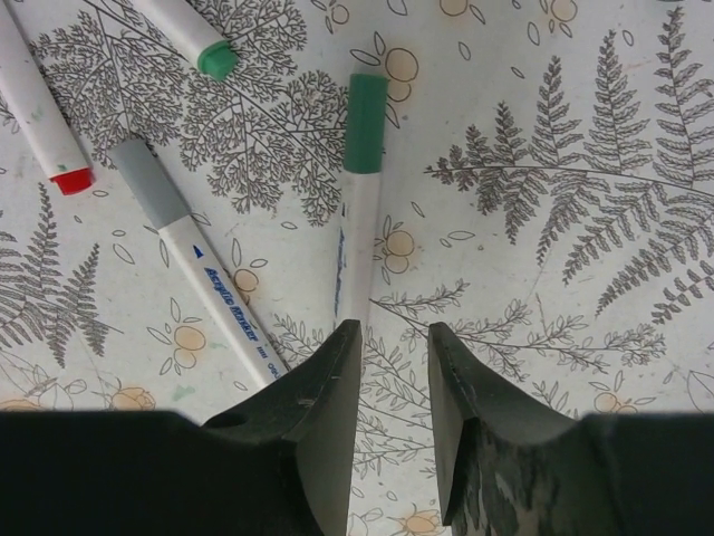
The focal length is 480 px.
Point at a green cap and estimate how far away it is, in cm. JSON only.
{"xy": [366, 123], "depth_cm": 15.5}
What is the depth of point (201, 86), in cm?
16.1
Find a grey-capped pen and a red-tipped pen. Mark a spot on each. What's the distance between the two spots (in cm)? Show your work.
Grey-capped pen: pixel (148, 184), depth: about 16.6 cm
Red-tipped pen: pixel (70, 179), depth: about 16.7 cm
Offset across the image: about 2.8 cm
Depth offset = 16.7 - 16.6 = 0.1 cm
Total distance = sqrt(offset across the image^2 + depth offset^2) = sqrt(2.8^2 + 0.1^2) = 2.8 cm
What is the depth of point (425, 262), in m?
0.178
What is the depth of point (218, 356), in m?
0.197
